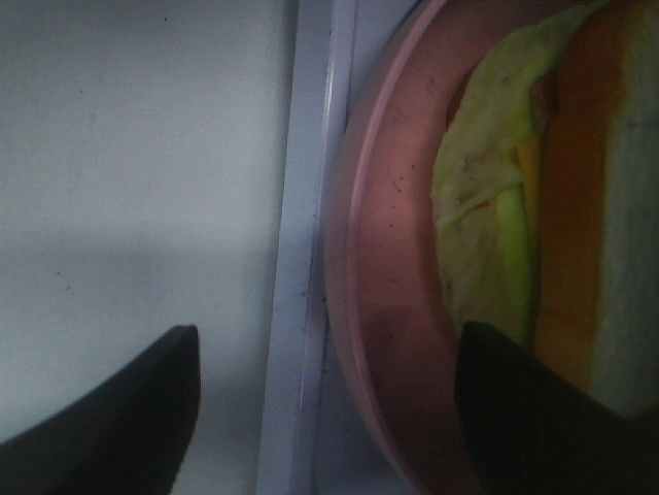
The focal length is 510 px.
- sideways offset the pink plate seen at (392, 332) vs gripper
- Right by 2.4 cm
- The pink plate — how far ahead of the fingertips along the approach axis?
- 5.5 cm
